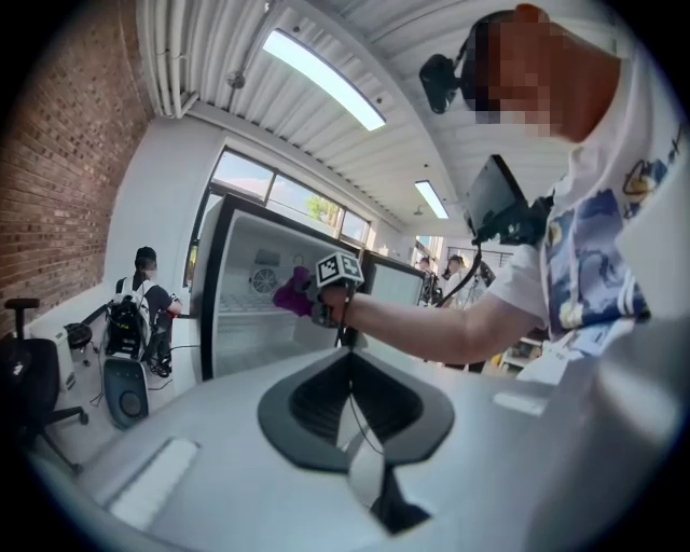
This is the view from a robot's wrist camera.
nearer the camera? the spot at x=371, y=246 or the open fridge located at x=243, y=307
open fridge located at x=243, y=307
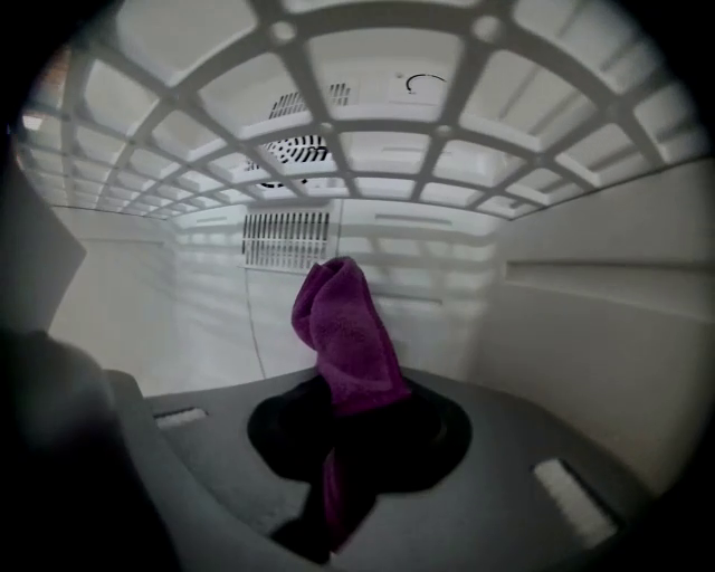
nearer the camera? the spot at x=280, y=353 or the spot at x=508, y=210
spot at x=508, y=210
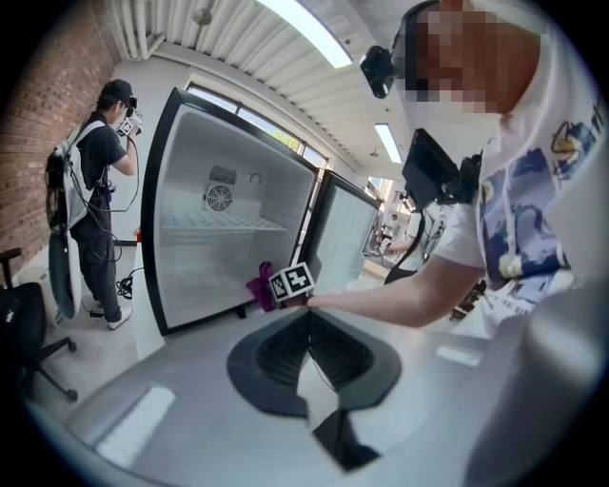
nearer the camera? the spot at x=245, y=279 or the spot at x=338, y=264
spot at x=245, y=279
